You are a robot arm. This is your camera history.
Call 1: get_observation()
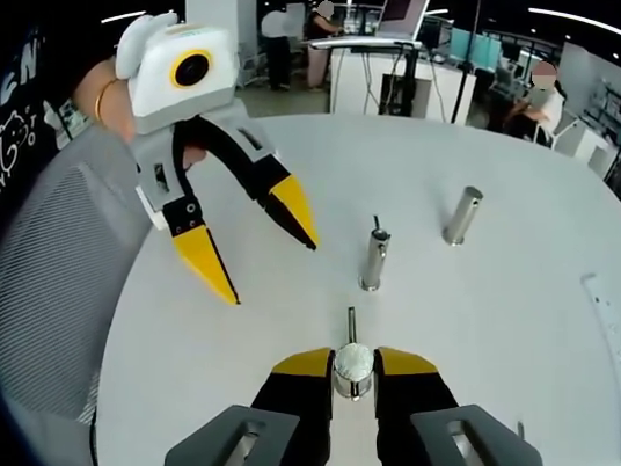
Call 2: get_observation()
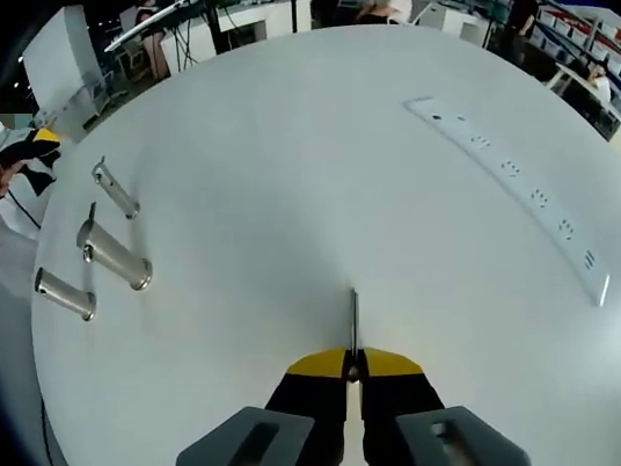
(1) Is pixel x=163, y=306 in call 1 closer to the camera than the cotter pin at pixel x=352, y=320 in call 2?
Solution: nope
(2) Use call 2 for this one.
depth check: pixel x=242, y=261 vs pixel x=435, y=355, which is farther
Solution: pixel x=242, y=261
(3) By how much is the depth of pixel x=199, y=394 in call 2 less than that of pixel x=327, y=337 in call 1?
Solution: 2.5 inches
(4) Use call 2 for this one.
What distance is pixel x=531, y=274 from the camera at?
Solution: 5.0 inches
